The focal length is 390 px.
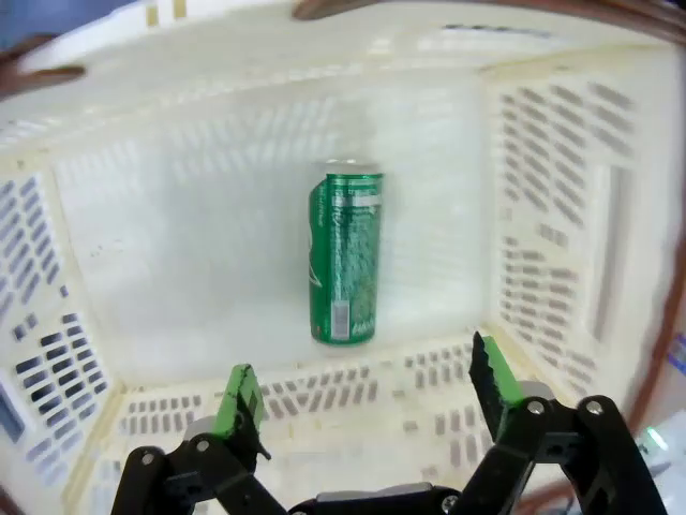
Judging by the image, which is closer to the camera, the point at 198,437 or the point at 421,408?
the point at 198,437

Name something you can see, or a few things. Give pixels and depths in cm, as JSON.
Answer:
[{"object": "slotted walls", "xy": [547, 194], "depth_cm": 22.7}, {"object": "green can", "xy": [345, 259], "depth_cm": 27.2}]

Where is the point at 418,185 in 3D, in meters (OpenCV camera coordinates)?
(0.059, -0.062, 0.299)

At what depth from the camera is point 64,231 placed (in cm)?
26.7

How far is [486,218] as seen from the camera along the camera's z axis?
31.4 cm

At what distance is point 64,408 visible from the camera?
22.8 centimetres

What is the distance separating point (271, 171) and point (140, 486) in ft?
0.790

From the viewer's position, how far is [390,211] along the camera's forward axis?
305 millimetres

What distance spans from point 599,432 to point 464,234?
0.253 m

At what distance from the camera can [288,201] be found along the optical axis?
292 mm

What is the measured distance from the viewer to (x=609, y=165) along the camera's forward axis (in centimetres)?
16.2

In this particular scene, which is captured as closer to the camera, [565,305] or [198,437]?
[198,437]

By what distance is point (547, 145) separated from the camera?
21.5 cm

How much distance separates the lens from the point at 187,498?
87 millimetres

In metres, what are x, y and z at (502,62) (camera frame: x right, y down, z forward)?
(0.109, -0.139, 0.228)

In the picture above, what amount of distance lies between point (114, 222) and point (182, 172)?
74mm

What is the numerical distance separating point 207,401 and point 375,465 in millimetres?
162

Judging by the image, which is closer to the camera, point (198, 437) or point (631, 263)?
point (198, 437)
